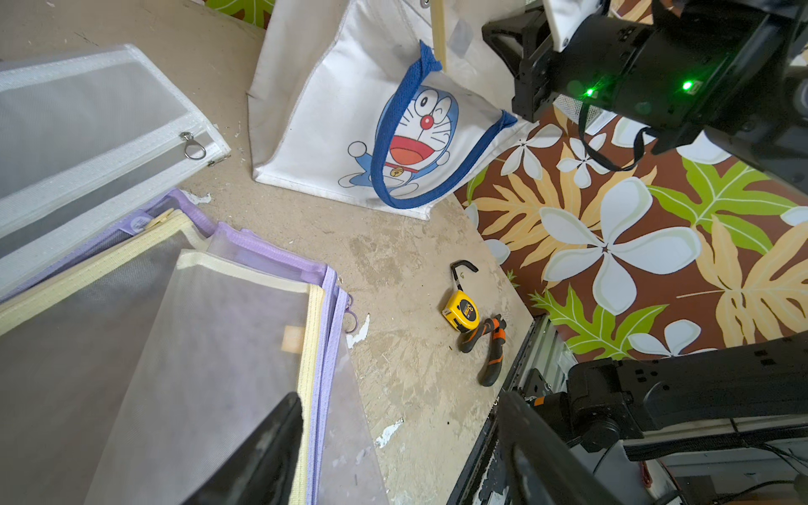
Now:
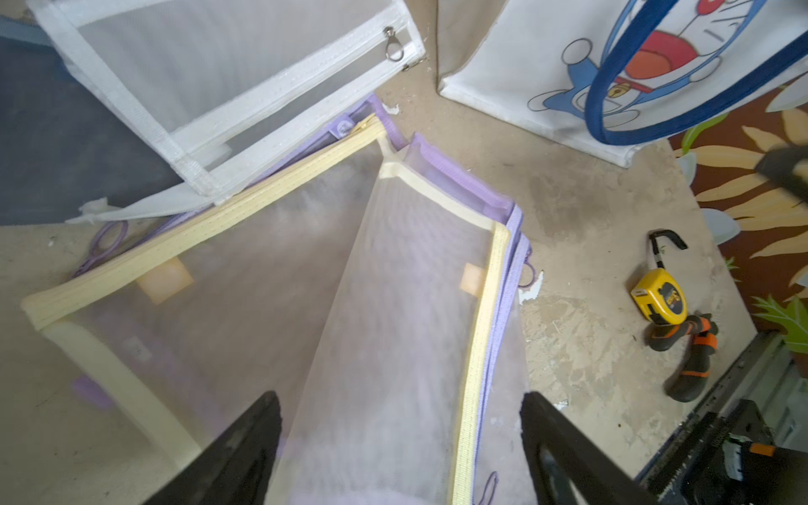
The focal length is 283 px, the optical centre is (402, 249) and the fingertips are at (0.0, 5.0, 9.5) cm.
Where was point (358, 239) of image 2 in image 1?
[154, 330]
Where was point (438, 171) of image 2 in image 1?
[250, 251]
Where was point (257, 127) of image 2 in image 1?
[9, 238]
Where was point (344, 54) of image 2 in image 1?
[132, 157]
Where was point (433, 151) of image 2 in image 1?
[242, 234]
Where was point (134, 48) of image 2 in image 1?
out of view
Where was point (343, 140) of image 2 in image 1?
[137, 236]
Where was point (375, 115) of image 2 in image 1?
[177, 208]
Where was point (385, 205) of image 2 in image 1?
[186, 291]
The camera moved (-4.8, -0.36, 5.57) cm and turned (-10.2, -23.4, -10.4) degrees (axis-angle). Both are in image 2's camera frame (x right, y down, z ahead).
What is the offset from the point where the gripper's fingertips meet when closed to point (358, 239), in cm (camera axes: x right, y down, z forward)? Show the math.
Same point in image 1: (154, 330)
Lens distortion: small
Without the rotation = (154, 330) rotated by (10.2, 23.4, 10.4) degrees = (310, 240)
Disparity in x = 310 − 358 = -48 px
Pixels from centre = 310 − 402 = -92 px
Depth = (focal length × move right − pixels from centre × move ahead) / disparity = (283 × (-4.8) − (-92) × 5.57) / (-48) = (-1358.4 − (-512.44)) / (-48) = -845.96 / (-48) = 17.6 cm
Right of the camera = (x − centre x) × depth / focal length = (358 − 402) × 17.6 / 283 = -2.7 cm
Down from the camera = (y − centre y) × depth / focal length = (239 − 249) × 17.6 / 283 = -0.6 cm
From the fingertips = (right, down, depth) − fingertips = (-2.7, -0.6, 17.6) − (0.0, 5.0, 9.5) = (-2.7, -5.6, 8.1) cm
Between the fingers? no
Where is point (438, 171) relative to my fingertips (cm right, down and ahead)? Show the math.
Same point in image 1: (250, 251)
Lens distortion: small
Without the rotation = (250, 251) rotated by (10.2, 23.4, 10.4) degrees = (382, 187)
Disparity in x = 382 − 438 = -56 px
Pixels from centre = 382 − 402 = -20 px
Depth = (focal length × move right − pixels from centre × move ahead) / disparity = (283 × (-4.8) − (-20) × 5.57) / (-56) = (-1358.4 − (-111.4)) / (-56) = -1247 / (-56) = 22.3 cm
Right of the camera ≈ 2.9 cm
Down from the camera ≈ -5.7 cm
From the fingertips = (right, down, depth) − fingertips = (2.9, -5.7, 22.3) − (0.0, 5.0, 9.5) = (2.9, -10.7, 12.8) cm
Between the fingers? no
